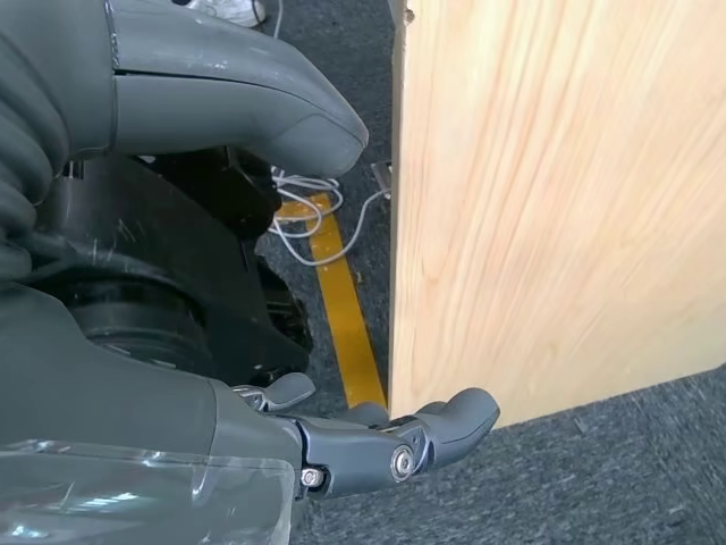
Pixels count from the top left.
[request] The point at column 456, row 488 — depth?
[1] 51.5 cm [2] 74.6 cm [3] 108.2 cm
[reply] 2
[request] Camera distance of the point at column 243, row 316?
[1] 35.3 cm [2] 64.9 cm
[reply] 1
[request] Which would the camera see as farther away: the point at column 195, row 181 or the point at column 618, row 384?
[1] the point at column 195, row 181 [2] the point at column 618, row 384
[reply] 2
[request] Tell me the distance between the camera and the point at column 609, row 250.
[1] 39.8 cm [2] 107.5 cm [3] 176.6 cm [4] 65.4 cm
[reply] 1
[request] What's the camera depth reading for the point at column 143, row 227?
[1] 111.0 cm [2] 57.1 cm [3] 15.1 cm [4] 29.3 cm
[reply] 4
